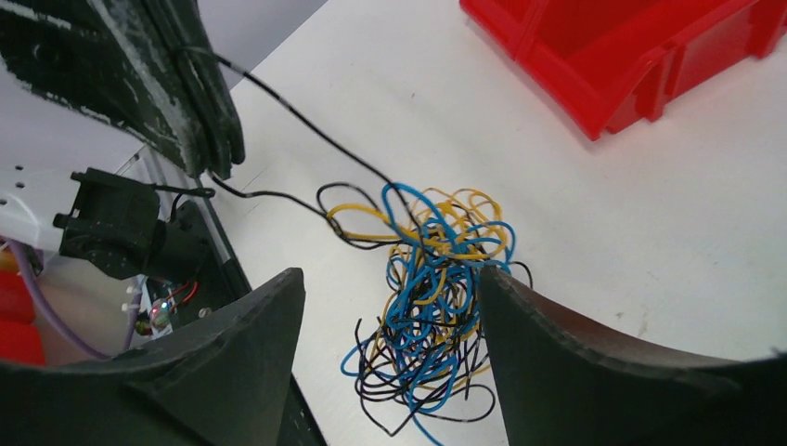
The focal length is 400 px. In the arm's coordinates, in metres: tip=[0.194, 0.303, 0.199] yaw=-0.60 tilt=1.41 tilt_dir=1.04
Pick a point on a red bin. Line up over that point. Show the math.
Red bin: pixel (650, 56)
Spot straight below the gripper: (495, 362)
Gap right in the image: about 0.142 m
Gap up in the image: about 0.171 m
Image right, in the arm's axes = (cos(yaw), sin(yaw)) = (cos(-0.60), sin(-0.60)) = (0.825, -0.565)
Image up, in the arm's axes = (-sin(yaw), cos(yaw)) = (0.565, 0.825)
Move = gap right * image right + gap up * image up = 0.142 * (0.825, -0.565) + 0.171 * (0.565, 0.825) = (0.214, 0.061) m
New position = tip + move = (0.194, 0.303) + (0.214, 0.061) = (0.408, 0.364) m
Length of the move = sqrt(0.214^2 + 0.061^2) = 0.223 m
Lined up to begin with (within 0.02 m)? 0.223 >= 0.02, so no
